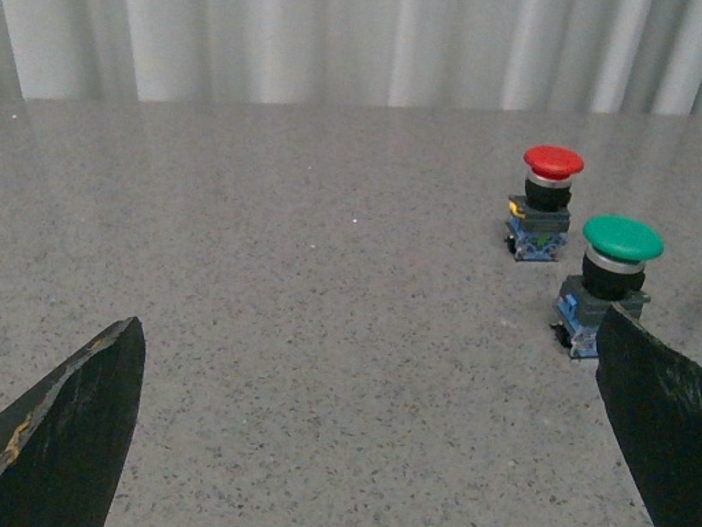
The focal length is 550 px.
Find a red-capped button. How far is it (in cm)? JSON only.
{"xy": [553, 162], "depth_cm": 35.5}
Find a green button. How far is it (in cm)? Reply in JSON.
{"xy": [627, 240], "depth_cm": 27.6}
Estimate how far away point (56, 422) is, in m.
0.071
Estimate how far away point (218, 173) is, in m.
0.512
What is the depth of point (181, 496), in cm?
23.0
